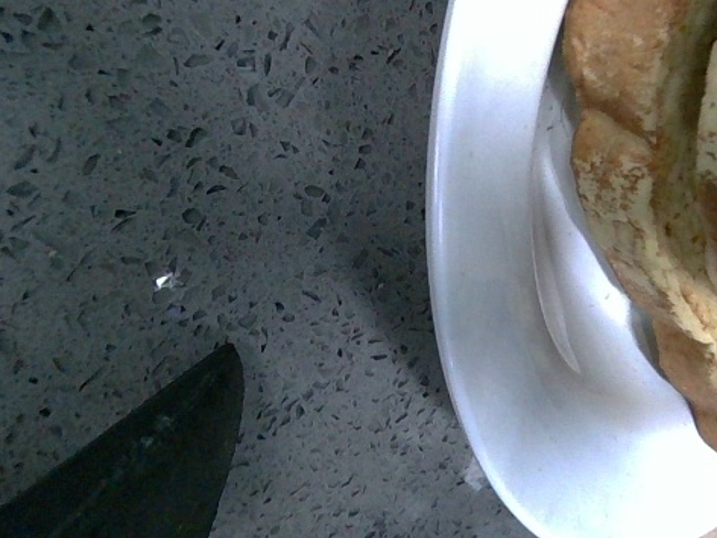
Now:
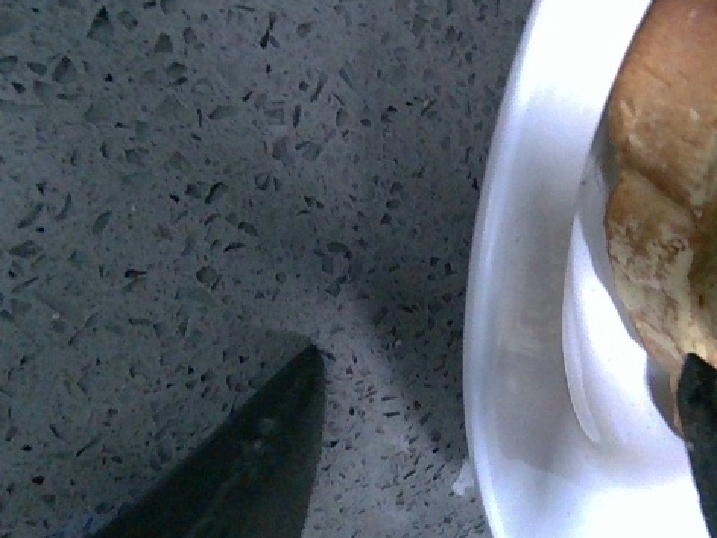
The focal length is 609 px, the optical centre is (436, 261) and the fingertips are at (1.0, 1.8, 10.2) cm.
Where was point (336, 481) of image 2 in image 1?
[329, 422]
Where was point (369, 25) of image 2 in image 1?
out of view
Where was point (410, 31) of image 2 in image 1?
out of view
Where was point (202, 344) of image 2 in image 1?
[192, 283]
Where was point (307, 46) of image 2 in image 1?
out of view
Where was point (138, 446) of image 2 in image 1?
[137, 381]
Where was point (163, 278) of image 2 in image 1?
[151, 219]
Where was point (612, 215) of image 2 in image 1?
[577, 153]
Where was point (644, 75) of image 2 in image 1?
[591, 8]
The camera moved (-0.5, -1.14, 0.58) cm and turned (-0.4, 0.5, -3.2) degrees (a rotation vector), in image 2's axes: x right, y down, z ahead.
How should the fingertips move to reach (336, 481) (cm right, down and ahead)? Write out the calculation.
Same point in image 1: (329, 422)
Lens distortion: small
Without the rotation = (329, 422) rotated by (0.4, -0.5, 3.2) degrees = (315, 411)
Shift in y = 411 - 481 = -70 px
Pixels from centre = 411 - 261 = 150 px
Depth = (focal length * move down - pixels from centre * move ahead) / shift = (609 * (-1.14) - 150 * 0.58) / (-70) = (-694.26 - 87) / (-70) = -781.26 / (-70) = 11.2 cm
Right of the camera = (x - centre x) * depth / focal length = (336 - 436) * 11.2 / 609 = -1.8 cm
Down from the camera = (y - centre y) * depth / focal length = (481 - 261) * 11.2 / 609 = 4.0 cm
From the fingertips = (right, down, depth) - fingertips = (-1.8, 4.0, 11.2) - (1.0, 1.8, 10.2) = (-2.8, 2.2, 1.0) cm
Would the fingertips close on that exact spot? no
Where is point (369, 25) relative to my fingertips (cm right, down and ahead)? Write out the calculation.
Same point in image 1: out of view, so can't triangulate
Depth by eye ≈ 8.7 cm
Right of the camera = (x - centre x) * depth / focal length = (369 - 436) * 8.7 / 609 = -1.0 cm
Down from the camera = (y - centre y) * depth / focal length = (25 - 261) * 8.7 / 609 = -3.4 cm
From the fingertips = (right, down, depth) - fingertips = (-1.0, -3.4, 8.7) - (1.0, 1.8, 10.2) = (-2.0, -5.2, -1.5) cm
Would the fingertips close on that exact spot? no
